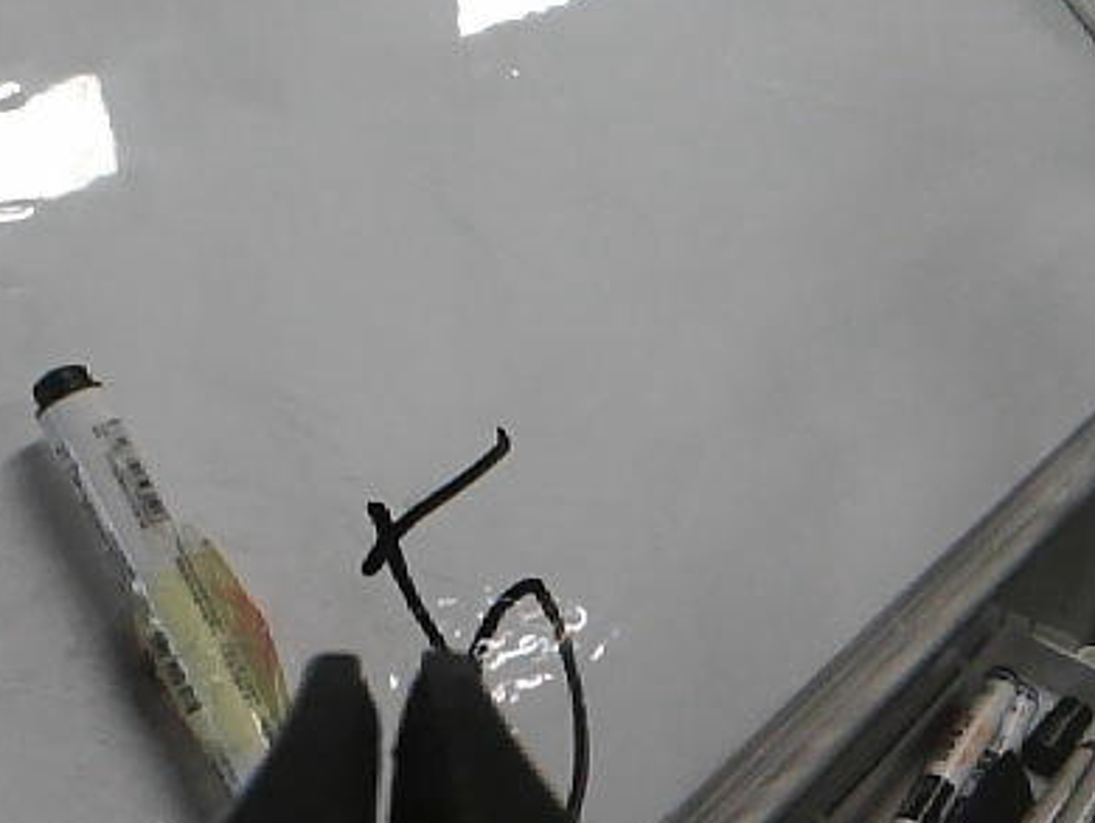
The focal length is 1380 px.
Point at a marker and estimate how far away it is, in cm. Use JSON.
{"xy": [155, 588], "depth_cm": 28.8}
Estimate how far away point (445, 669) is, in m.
0.109
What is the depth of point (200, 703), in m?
0.283
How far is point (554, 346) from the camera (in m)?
0.386
